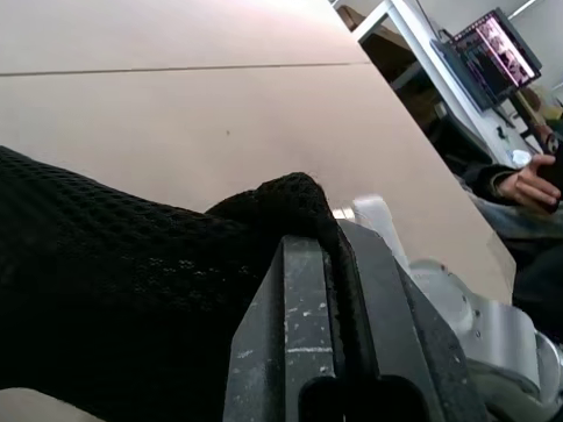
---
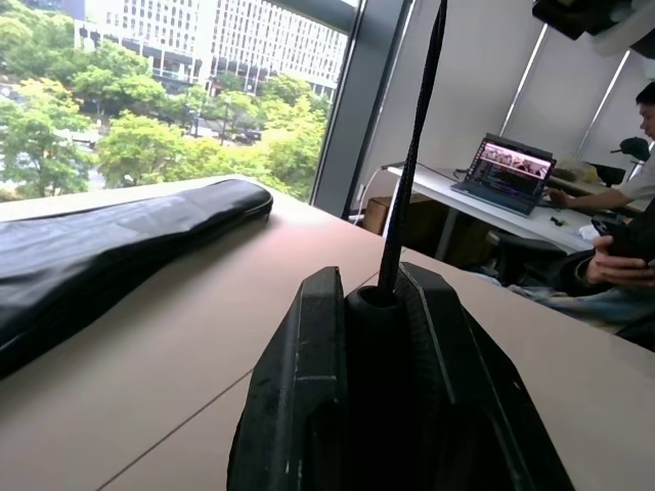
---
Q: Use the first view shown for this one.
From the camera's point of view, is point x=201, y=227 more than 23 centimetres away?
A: No.
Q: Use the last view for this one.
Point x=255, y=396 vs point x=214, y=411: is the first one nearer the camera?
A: Yes.
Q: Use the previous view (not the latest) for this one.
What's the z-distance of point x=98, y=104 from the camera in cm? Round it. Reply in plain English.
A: Point x=98, y=104 sits 27 centimetres from the camera.
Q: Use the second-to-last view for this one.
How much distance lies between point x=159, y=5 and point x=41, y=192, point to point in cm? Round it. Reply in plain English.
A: The direct distance between point x=159, y=5 and point x=41, y=192 works out to 30 centimetres.
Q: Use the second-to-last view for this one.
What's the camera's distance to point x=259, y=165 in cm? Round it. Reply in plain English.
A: Point x=259, y=165 appears at a camera distance of 35 centimetres.
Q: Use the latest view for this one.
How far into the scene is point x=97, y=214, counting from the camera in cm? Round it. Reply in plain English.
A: From the lens, point x=97, y=214 is about 41 centimetres away.
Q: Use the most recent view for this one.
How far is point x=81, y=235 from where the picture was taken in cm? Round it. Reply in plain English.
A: The photo places point x=81, y=235 at a depth of 37 centimetres.
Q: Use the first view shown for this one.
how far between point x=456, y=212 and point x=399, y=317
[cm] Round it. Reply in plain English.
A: The 3D distance between point x=456, y=212 and point x=399, y=317 comes to 62 centimetres.
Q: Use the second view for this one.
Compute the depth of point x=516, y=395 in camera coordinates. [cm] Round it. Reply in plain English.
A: The distance from the camera to point x=516, y=395 is 6 centimetres.
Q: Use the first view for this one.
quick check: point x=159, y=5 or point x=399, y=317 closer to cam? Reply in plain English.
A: In the depth comparison of point x=159, y=5 and point x=399, y=317, the closer one is point x=399, y=317.
